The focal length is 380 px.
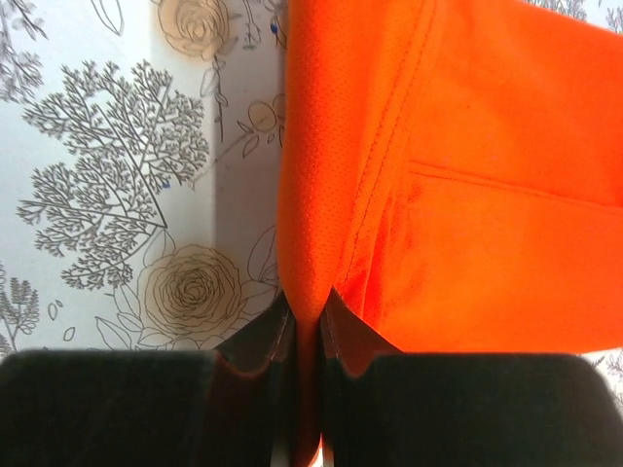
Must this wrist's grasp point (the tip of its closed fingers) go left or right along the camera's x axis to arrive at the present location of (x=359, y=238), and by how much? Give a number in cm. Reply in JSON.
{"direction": "right", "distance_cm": 2.1}

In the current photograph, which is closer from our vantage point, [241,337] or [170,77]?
[241,337]

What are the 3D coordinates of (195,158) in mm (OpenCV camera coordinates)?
(-46, -31, 150)

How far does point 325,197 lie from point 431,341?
106 mm

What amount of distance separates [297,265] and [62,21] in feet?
0.379

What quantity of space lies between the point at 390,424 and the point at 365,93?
131mm

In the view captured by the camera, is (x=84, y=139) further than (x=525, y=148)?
No

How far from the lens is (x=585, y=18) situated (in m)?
0.225

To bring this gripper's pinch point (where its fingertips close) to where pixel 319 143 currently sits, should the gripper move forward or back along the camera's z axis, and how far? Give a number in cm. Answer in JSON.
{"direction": "back", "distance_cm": 2.2}

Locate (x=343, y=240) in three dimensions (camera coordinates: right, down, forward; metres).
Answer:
(0.011, 0.001, 0.129)

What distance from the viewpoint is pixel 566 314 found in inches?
8.94

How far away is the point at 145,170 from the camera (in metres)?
0.144

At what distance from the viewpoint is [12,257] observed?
13.0cm

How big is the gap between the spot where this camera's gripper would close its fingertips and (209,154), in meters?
0.066

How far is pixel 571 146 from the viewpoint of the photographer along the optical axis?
210 millimetres

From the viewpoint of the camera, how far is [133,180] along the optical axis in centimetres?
14.3

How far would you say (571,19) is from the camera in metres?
0.199

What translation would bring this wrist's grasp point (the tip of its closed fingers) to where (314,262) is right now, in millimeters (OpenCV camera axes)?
(2, -11, -29)

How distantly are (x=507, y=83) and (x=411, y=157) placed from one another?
67 mm

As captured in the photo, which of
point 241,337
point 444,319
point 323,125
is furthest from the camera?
point 444,319

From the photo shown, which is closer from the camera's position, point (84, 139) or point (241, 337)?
point (241, 337)

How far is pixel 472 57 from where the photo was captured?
0.589 ft

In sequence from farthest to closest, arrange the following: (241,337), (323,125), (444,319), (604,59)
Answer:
1. (604,59)
2. (444,319)
3. (323,125)
4. (241,337)

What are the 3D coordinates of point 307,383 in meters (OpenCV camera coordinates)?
(-0.001, 0.039, 0.101)

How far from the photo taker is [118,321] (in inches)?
5.73

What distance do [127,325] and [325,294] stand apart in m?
0.083

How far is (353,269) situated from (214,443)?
0.399ft
